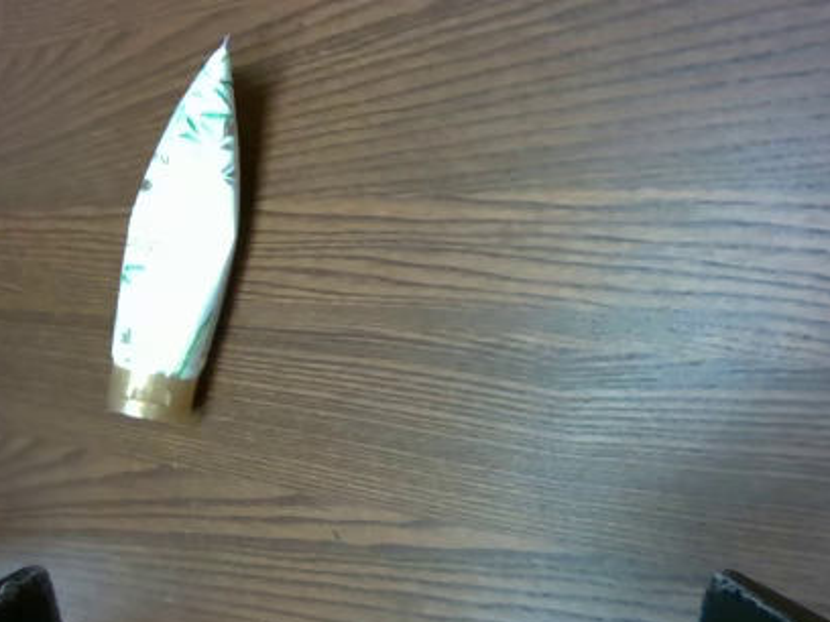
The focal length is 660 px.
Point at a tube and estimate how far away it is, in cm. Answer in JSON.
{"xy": [184, 222], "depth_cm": 36.1}
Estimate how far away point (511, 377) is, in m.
0.315
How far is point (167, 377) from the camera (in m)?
0.368
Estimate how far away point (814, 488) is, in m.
0.259
